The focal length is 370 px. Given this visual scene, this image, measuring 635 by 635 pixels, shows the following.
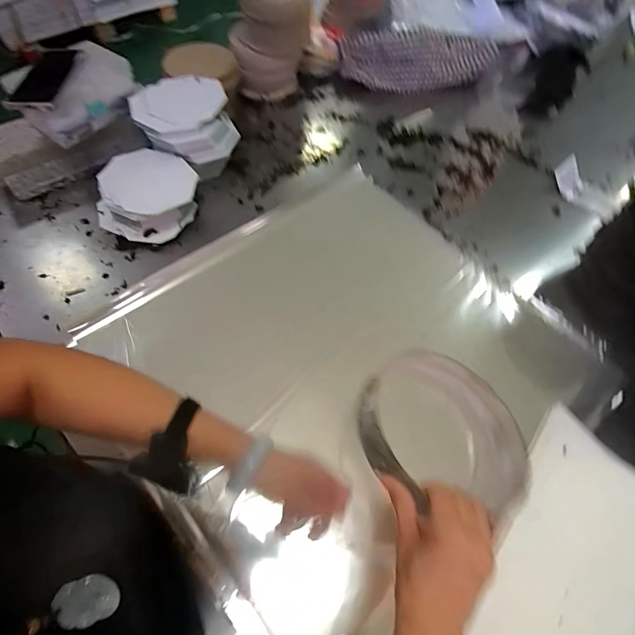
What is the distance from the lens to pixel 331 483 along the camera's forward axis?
384 millimetres

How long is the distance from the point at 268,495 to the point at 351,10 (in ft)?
3.85

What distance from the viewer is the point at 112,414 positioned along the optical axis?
13.45 inches

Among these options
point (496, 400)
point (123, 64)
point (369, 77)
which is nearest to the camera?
point (496, 400)

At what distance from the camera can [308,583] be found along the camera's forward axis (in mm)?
422

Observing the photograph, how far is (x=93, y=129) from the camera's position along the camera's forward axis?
26.41 inches

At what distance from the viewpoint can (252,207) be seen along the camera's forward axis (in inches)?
28.26

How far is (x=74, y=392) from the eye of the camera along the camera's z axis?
0.33 meters

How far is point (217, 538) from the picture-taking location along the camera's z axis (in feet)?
1.31

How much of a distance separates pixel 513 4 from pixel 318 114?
652mm

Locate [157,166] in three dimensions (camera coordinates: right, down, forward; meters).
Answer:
(-0.291, -0.269, 0.671)

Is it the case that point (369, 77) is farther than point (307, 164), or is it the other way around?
point (369, 77)

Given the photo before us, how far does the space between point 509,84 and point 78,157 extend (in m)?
1.06

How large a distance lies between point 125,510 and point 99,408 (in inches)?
7.05

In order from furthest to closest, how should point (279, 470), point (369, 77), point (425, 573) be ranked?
point (369, 77), point (279, 470), point (425, 573)

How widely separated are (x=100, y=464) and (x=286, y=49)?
0.88 m

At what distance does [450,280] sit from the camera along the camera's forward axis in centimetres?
61.2

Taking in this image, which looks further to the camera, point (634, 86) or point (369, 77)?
point (634, 86)

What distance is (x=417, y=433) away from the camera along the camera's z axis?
0.55 m

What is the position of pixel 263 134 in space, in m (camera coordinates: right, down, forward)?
(-0.116, -0.381, 0.802)

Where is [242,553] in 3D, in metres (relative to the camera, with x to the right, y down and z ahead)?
(-0.085, 0.268, 0.399)

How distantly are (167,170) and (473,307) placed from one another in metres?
0.57

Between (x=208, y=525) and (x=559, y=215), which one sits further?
(x=559, y=215)
